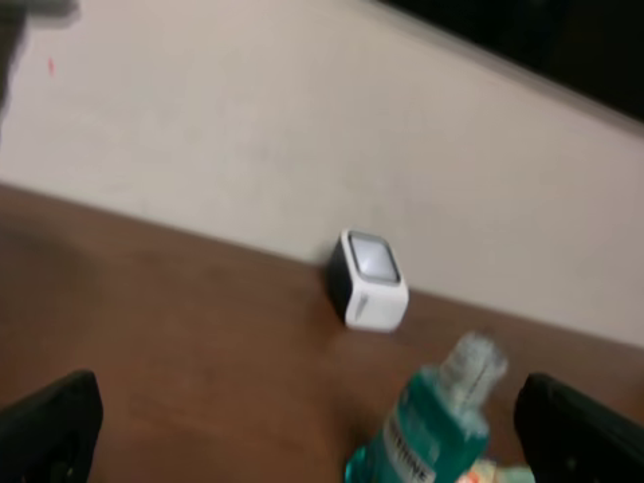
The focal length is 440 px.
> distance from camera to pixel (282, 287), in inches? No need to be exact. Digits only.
23
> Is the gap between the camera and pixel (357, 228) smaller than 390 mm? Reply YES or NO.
NO
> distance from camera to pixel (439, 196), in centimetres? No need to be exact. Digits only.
68
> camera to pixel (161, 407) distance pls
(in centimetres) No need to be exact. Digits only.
36
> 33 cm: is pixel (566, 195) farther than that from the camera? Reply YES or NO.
YES
